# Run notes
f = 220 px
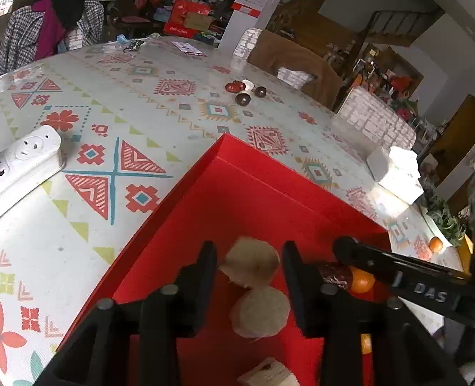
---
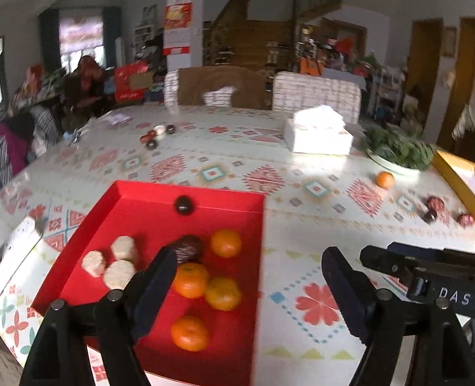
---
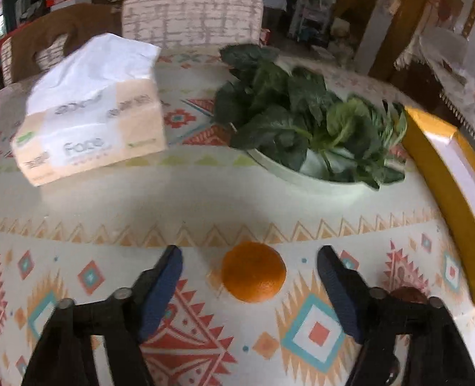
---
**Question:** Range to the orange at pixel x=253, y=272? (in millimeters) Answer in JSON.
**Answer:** {"result_mm": 105}

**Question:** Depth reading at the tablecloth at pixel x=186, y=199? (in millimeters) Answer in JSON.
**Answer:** {"result_mm": 160}

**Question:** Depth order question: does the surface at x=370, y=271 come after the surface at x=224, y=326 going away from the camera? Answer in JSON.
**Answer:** {"result": true}

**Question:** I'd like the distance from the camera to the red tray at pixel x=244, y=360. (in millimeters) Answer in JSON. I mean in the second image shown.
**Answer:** {"result_mm": 151}

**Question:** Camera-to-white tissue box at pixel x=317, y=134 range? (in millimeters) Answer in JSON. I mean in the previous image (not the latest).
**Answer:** {"result_mm": 425}

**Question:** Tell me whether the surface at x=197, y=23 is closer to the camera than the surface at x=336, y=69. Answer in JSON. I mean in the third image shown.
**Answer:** {"result": false}

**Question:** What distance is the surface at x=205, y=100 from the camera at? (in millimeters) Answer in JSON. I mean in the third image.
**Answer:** {"result_mm": 236}

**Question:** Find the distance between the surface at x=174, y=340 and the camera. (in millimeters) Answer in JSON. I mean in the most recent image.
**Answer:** {"result_mm": 103}

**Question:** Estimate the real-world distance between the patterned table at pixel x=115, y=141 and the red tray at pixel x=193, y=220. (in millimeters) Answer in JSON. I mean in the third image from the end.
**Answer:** {"result_mm": 125}

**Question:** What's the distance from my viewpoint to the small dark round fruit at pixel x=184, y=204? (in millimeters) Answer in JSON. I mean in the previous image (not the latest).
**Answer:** {"result_mm": 284}

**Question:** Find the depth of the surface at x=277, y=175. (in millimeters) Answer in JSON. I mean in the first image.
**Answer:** {"result_mm": 230}

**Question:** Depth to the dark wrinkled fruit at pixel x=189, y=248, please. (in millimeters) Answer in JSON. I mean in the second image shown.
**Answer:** {"result_mm": 222}

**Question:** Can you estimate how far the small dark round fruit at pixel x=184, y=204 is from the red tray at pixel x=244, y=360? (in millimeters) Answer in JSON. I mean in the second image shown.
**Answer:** {"result_mm": 199}

